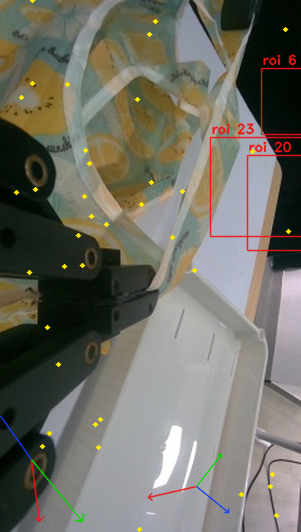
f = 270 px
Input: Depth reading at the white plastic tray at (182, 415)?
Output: 29.0 cm
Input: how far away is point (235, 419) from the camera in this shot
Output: 32.8 cm
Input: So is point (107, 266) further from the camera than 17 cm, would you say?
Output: No
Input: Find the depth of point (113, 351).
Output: 23.3 cm
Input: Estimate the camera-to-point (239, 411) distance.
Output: 33.1 cm
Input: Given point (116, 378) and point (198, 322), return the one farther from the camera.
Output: Point (198, 322)
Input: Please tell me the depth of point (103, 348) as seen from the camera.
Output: 21.8 cm
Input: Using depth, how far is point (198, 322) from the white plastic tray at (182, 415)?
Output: 10.0 cm
